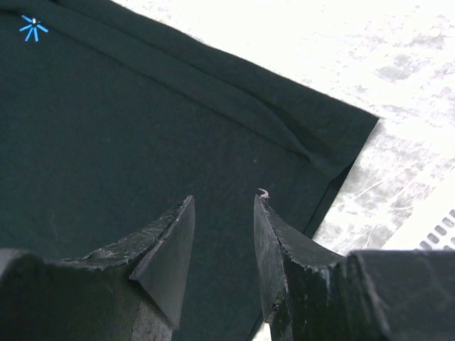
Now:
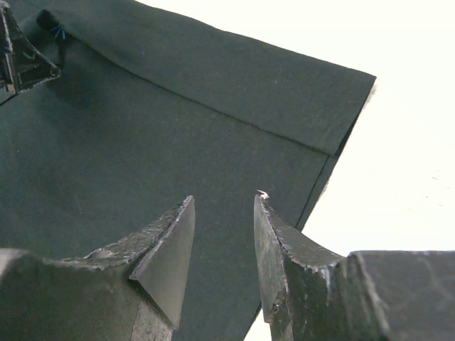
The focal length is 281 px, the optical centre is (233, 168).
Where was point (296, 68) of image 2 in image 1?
[291, 100]
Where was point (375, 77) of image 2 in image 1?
[377, 118]
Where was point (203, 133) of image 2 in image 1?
[187, 164]
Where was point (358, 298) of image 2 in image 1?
on the gripper
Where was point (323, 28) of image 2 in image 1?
[325, 54]
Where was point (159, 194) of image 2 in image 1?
[139, 227]
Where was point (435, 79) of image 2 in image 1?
[443, 126]
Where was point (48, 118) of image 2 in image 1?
[20, 132]
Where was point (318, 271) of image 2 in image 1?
on the gripper
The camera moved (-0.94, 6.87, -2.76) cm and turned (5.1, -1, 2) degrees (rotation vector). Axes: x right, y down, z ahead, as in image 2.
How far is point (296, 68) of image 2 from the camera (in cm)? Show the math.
In image 1: (291, 100)
Lens distortion: small
Without the rotation = (291, 100) rotated by (-5.1, 1, -2) degrees = (293, 124)
Parallax in y = 124 - 68 = 56 px
Pixels from centre = 124 - 168 = -44 px
Depth = (focal length * move down - pixels from centre * move ahead) / parallax = (281 * 6.87 - (-44) * (-2.76)) / 56 = (1930.47 - 121.44) / 56 = 1809.03 / 56 = 32.3 cm
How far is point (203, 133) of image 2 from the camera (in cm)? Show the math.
In image 1: (187, 164)
Lens distortion: small
Without the rotation = (187, 164) rotated by (-5.1, 1, -2) degrees = (192, 191)
Parallax in y = 191 - 133 = 58 px
Pixels from centre = 191 - 168 = 23 px
Depth = (focal length * move down - pixels from centre * move ahead) / parallax = (281 * 6.87 - 23 * (-2.76)) / 58 = (1930.47 - (-63.48)) / 58 = 1993.95 / 58 = 34.4 cm
